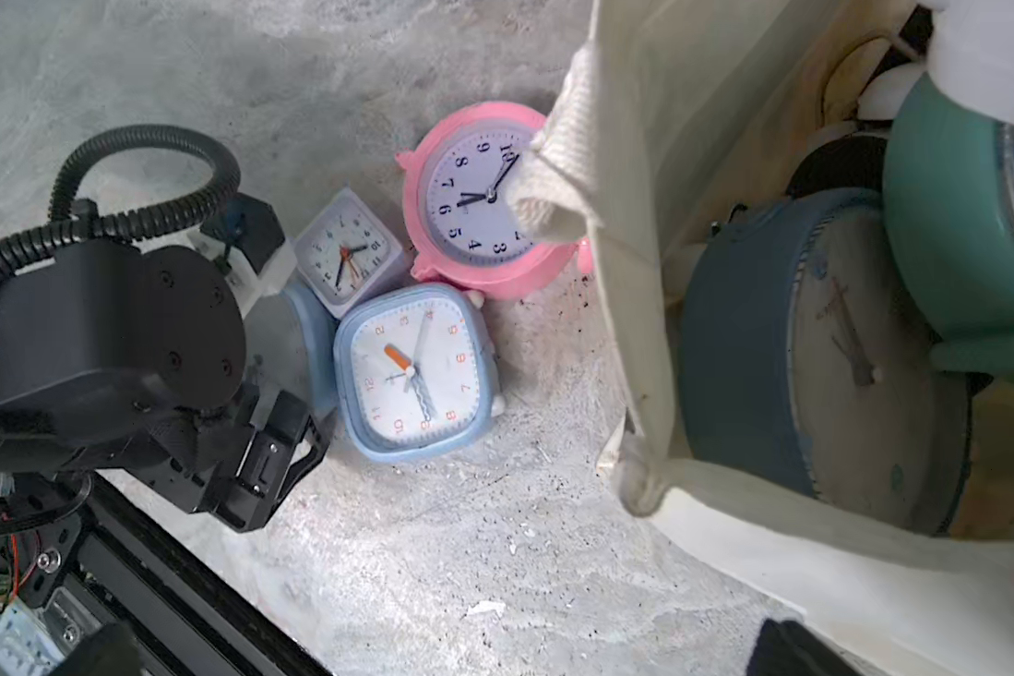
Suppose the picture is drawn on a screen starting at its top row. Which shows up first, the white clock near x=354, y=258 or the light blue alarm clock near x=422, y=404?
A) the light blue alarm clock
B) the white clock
B
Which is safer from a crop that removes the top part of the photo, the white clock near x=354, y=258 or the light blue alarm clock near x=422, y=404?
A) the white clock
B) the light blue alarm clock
B
